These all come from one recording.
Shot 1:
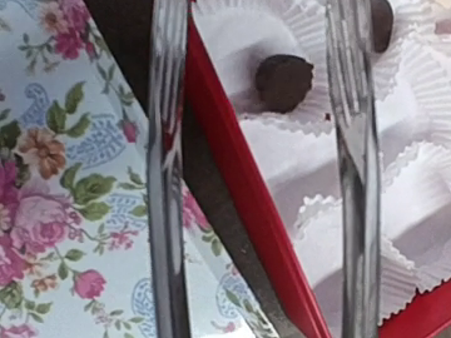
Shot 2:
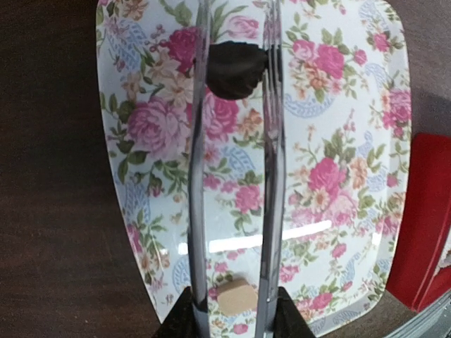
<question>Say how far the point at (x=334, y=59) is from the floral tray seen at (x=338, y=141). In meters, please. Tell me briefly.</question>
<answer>Looks like 0.06 metres.</answer>
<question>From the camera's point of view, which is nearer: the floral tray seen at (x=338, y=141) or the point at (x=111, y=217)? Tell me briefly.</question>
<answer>The point at (x=111, y=217) is closer.</answer>
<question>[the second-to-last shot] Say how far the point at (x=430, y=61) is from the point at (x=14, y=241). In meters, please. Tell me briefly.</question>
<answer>~0.23 metres</answer>
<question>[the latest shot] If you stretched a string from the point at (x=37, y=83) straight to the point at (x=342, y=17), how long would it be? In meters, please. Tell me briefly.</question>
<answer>Approximately 0.20 metres.</answer>
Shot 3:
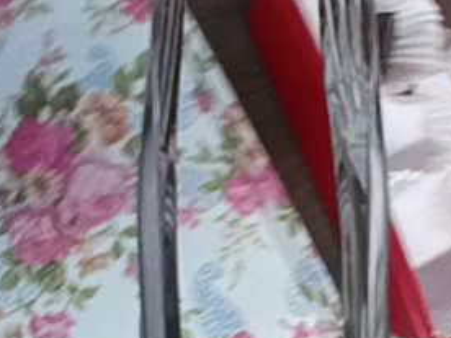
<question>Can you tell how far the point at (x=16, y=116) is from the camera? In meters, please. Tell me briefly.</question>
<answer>About 0.23 metres from the camera.</answer>
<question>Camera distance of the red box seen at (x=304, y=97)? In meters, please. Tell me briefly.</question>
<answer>Roughly 0.22 metres.</answer>
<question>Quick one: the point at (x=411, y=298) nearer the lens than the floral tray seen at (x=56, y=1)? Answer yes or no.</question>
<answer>Yes</answer>
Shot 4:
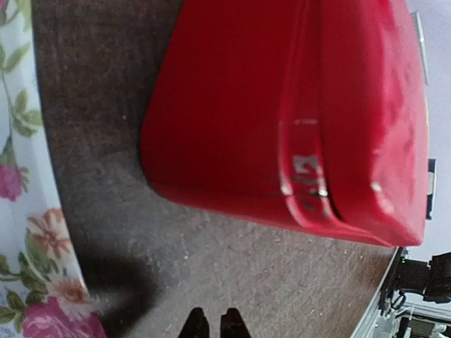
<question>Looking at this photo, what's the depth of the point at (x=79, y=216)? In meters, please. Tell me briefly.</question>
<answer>It's 0.08 metres away.</answer>
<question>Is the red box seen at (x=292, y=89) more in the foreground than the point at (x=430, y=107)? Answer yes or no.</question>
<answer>Yes</answer>
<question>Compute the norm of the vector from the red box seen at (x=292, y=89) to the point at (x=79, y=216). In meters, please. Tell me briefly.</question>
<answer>Around 0.07 metres, point to point.</answer>
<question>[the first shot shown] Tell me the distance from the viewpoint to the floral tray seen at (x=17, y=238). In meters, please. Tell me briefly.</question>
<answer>It's about 0.18 metres away.</answer>
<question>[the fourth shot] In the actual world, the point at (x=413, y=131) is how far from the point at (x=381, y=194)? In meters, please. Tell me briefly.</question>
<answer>Somewhere around 0.04 metres.</answer>
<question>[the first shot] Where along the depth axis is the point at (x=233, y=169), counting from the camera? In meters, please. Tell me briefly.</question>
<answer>It's roughly 0.17 metres from the lens.</answer>
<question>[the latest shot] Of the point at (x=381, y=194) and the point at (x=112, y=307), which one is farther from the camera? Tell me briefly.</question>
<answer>The point at (x=112, y=307) is further away.</answer>
